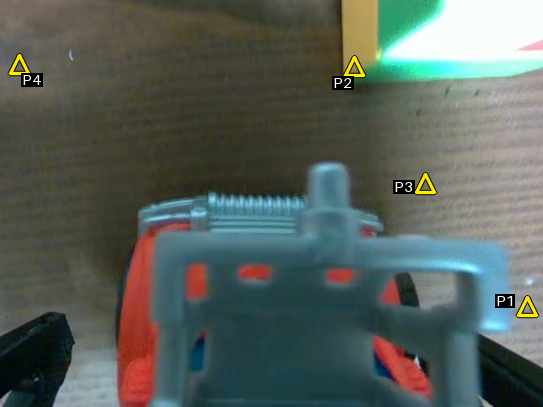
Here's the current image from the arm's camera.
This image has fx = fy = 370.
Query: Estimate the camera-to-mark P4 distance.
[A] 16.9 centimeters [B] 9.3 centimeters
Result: B
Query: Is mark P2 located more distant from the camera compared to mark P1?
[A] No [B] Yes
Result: A
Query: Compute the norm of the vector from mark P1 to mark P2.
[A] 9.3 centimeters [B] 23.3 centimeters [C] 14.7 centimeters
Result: A
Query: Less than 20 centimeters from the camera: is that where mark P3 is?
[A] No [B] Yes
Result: B
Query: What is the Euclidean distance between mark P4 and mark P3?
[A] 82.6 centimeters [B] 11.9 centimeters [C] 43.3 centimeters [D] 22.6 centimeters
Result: B
